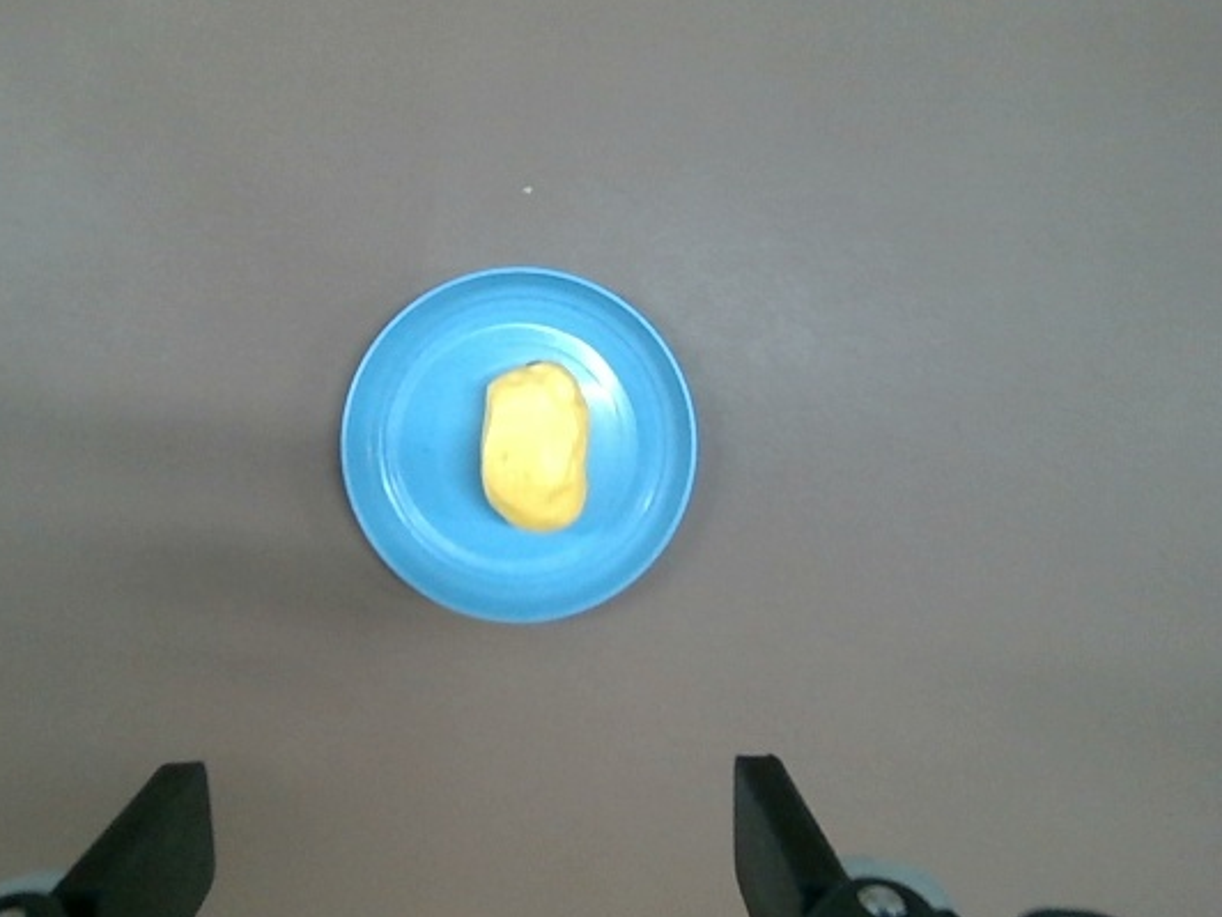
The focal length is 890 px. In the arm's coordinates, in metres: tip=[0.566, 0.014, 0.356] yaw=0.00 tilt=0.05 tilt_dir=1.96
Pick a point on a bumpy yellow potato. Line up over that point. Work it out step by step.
Bumpy yellow potato: pixel (534, 442)
Where the gripper would land: (516, 519)
Offset right in the picture ≈ 0.010 m
Offset up in the picture ≈ 0.043 m
Picture right, in the arm's axes = (cos(yaw), sin(yaw)) = (cos(0.00), sin(0.00)) = (1.000, 0.000)
Picture up, in the arm's axes = (-sin(yaw), cos(yaw)) = (0.000, 1.000)
Move = offset right * picture right + offset up * picture up = 0.010 * (1.000, 0.000) + 0.043 * (0.000, 1.000) = (0.010, 0.043) m
Target = tip + move = (0.566, 0.014) + (0.010, 0.043) = (0.576, 0.057) m
Length of the move = sqrt(0.010^2 + 0.043^2) = 0.044 m
Lined up before moving (within 0.02 m)? 0.044 >= 0.02, so no
